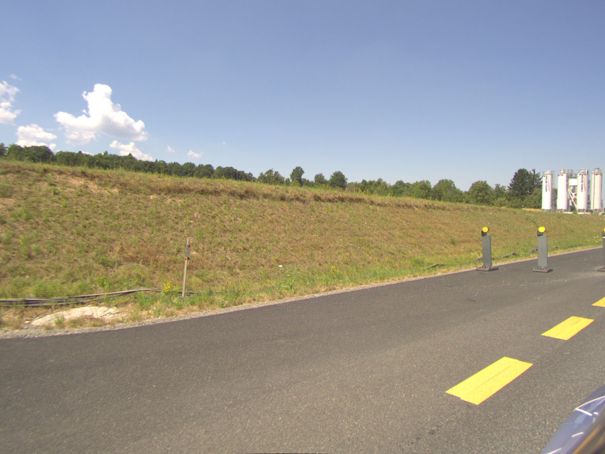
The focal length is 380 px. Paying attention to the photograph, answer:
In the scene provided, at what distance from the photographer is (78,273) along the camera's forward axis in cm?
839

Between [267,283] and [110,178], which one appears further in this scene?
[110,178]

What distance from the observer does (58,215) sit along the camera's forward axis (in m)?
9.83

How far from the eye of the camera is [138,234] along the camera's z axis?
34.6 ft

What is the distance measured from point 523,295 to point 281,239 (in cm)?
768

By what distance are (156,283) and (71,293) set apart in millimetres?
1884

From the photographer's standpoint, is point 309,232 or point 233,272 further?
point 309,232

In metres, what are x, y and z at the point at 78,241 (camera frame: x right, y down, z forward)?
(-5.74, 0.35, 9.34)

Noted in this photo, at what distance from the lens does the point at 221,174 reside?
16.2 metres

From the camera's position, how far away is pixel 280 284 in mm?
9931

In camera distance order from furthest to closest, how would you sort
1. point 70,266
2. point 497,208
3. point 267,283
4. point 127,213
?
point 497,208 → point 127,213 → point 267,283 → point 70,266

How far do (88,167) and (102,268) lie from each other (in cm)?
530

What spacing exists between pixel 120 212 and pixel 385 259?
9897 millimetres

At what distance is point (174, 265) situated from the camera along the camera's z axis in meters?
10.0

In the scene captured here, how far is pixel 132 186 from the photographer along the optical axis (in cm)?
1235

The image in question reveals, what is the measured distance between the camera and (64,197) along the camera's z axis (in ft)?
35.0

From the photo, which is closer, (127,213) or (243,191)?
(127,213)

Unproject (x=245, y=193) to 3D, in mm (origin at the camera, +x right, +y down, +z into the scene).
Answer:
(-2379, -1311, 15396)

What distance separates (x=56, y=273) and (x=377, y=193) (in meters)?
21.0

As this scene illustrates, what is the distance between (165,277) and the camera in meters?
9.30

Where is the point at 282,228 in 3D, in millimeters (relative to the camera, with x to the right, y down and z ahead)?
(-770, 62, 14250)

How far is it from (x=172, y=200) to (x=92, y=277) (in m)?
4.90

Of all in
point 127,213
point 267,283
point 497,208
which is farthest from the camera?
point 497,208
